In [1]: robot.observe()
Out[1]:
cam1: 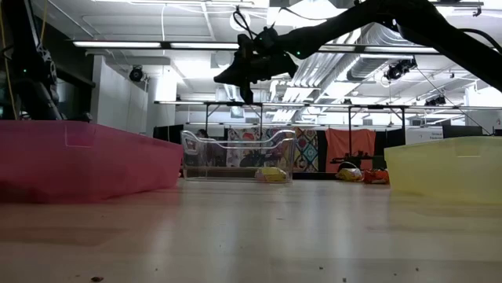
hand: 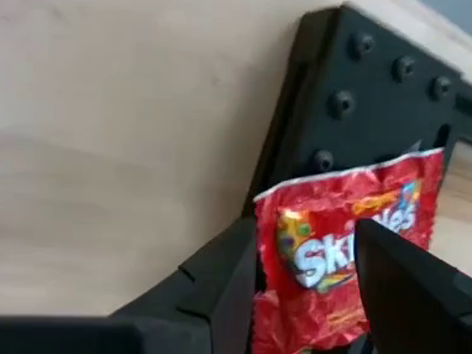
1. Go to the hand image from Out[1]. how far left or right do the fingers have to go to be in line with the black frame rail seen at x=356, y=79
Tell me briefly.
Probably 17 millimeters to the right.
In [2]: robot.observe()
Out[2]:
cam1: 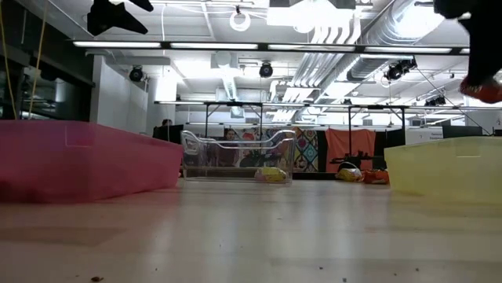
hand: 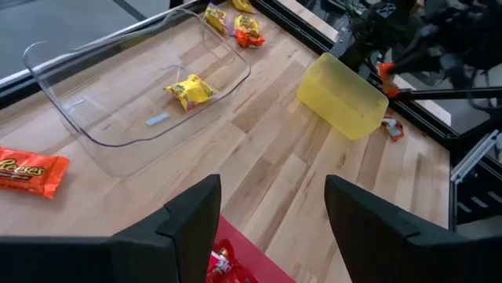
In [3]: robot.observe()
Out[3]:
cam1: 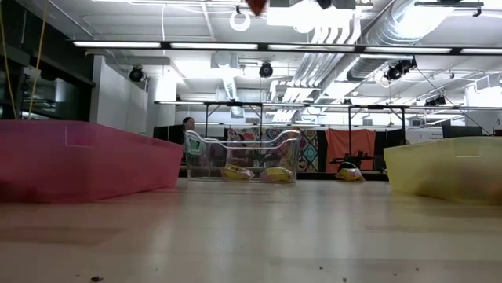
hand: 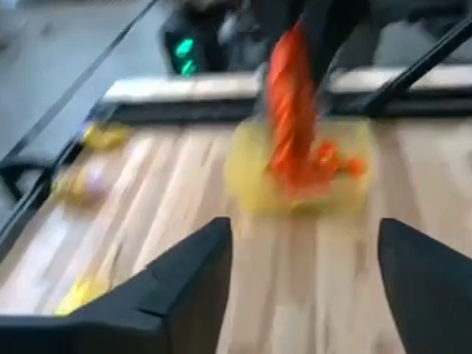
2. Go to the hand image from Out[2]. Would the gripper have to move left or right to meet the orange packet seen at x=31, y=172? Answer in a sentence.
I'm going with left.
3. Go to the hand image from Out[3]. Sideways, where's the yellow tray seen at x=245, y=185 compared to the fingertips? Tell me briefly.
Approximately 47 millimeters to the left.
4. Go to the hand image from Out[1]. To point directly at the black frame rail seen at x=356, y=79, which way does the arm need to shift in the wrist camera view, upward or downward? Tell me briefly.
In the picture, up.
